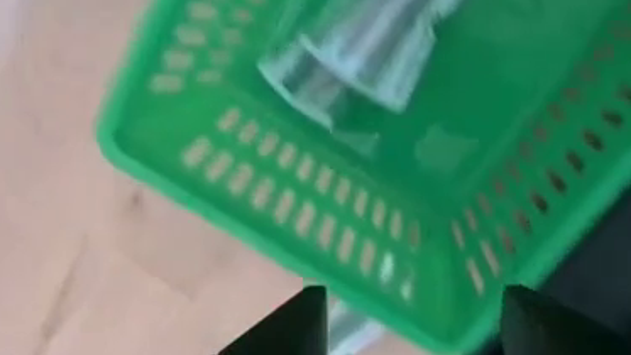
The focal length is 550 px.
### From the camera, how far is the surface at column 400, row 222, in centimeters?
Roughly 18.2 cm from the viewpoint.

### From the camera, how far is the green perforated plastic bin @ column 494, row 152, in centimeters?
Roughly 17.7 cm from the viewpoint.

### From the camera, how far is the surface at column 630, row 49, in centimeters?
Roughly 14.1 cm from the viewpoint.

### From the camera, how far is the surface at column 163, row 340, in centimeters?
Roughly 22.6 cm from the viewpoint.

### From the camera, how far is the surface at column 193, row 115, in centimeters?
Roughly 16.0 cm from the viewpoint.

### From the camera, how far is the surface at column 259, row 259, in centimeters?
Roughly 20.5 cm from the viewpoint.

